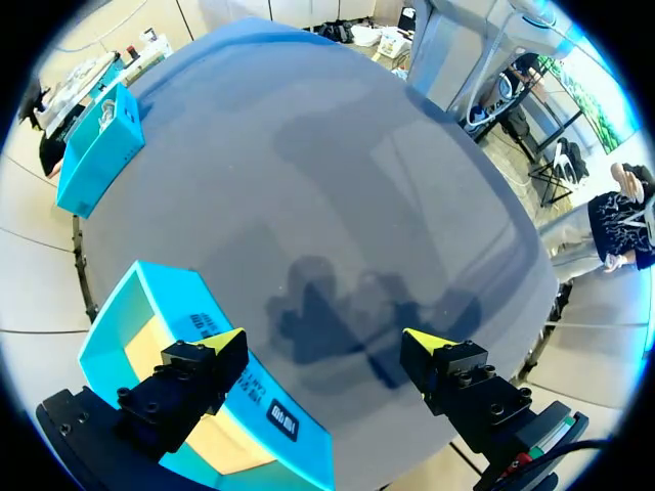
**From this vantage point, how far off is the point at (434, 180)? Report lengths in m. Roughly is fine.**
Roughly 0.36 metres.

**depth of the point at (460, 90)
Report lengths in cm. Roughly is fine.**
54 centimetres from the camera.

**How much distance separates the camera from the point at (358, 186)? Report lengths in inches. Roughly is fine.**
Estimated at 14 inches.

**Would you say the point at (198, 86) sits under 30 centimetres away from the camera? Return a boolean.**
False

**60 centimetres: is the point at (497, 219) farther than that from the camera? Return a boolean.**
False

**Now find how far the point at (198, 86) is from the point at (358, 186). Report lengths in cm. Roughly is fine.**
Approximately 56 centimetres.

